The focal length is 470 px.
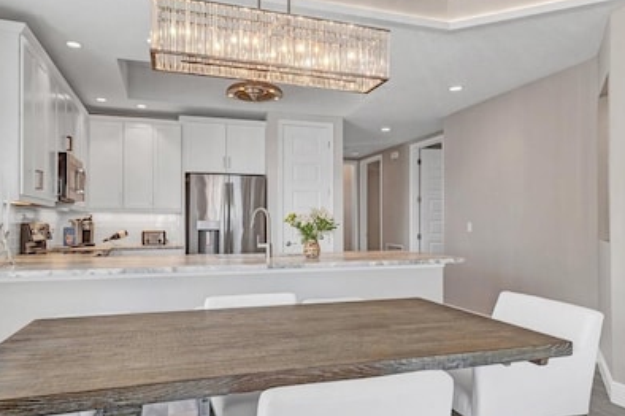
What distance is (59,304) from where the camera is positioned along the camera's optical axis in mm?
2838

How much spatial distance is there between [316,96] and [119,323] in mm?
4202

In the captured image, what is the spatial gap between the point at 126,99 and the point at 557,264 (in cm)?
457

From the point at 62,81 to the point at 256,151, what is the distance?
88.9 inches

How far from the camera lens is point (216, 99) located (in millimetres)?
5269

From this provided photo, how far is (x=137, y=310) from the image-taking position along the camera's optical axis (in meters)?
2.98

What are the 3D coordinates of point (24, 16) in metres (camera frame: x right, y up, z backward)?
(-1.86, 1.23, -3.15)

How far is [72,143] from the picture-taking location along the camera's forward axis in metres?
4.38

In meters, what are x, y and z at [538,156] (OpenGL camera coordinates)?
(2.17, 0.48, -4.50)

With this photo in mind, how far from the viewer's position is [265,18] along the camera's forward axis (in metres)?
2.28

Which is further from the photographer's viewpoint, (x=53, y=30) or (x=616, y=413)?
(x=53, y=30)

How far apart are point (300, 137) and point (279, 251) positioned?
1411 mm

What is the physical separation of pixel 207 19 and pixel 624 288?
9.69ft

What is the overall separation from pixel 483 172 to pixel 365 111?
5.03ft

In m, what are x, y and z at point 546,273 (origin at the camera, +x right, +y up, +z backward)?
(2.21, -0.63, -4.37)

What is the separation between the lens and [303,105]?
18.5 ft

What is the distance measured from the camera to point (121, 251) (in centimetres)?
521

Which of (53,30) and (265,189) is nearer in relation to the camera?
(53,30)

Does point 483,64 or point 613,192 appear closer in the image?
point 613,192

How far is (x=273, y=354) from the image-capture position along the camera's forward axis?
1.39 meters

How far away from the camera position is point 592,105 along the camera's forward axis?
3891 mm

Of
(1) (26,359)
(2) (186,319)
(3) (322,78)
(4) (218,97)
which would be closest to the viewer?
(1) (26,359)

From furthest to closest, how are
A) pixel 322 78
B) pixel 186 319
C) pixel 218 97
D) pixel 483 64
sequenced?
pixel 218 97 > pixel 483 64 > pixel 322 78 > pixel 186 319
